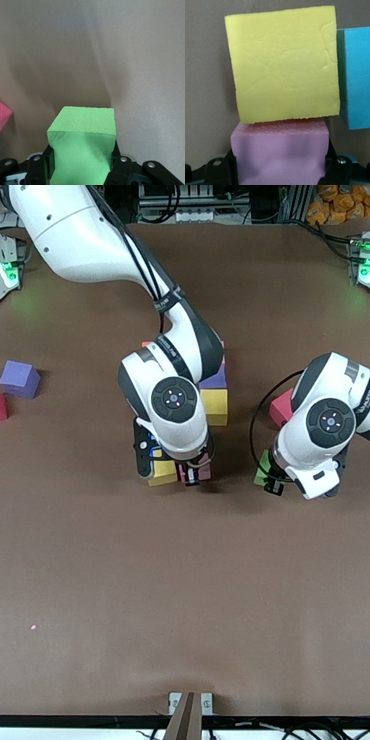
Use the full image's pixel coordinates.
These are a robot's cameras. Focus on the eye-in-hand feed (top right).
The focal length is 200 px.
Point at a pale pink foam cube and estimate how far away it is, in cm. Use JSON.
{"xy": [280, 152], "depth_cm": 11.4}
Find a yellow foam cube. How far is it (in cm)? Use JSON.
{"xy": [284, 64], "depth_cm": 10.6}
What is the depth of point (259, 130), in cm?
11.5
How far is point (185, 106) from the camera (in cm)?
17.3
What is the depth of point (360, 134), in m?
0.186
